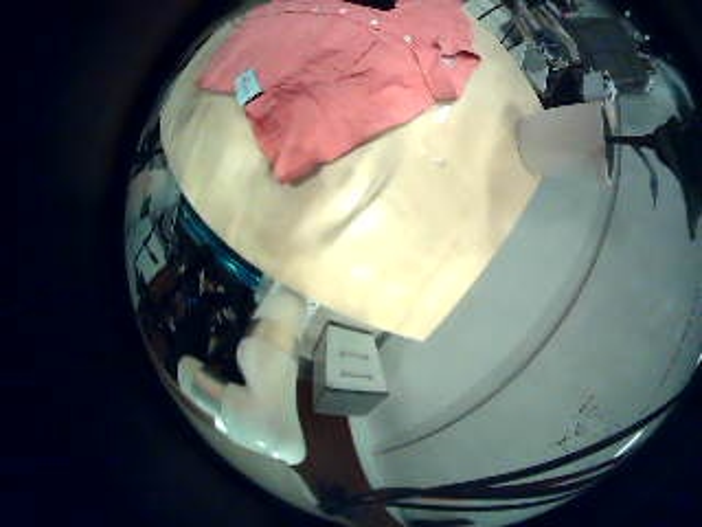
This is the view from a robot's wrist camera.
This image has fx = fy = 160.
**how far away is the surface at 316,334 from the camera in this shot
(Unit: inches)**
About 42 in.

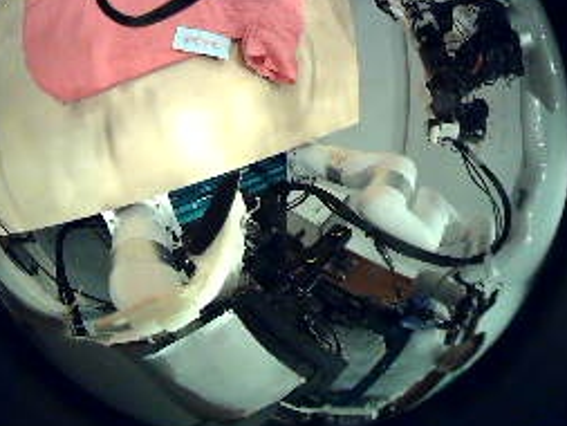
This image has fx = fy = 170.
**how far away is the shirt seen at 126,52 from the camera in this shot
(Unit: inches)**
About 4 in.

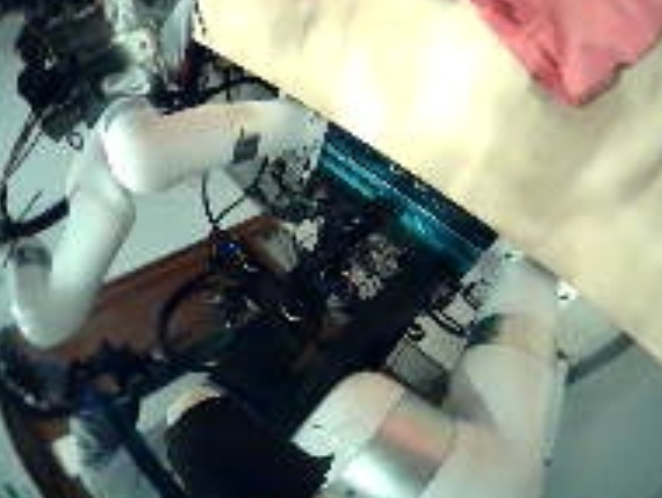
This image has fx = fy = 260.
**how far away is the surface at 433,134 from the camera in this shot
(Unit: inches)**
About 11 in.

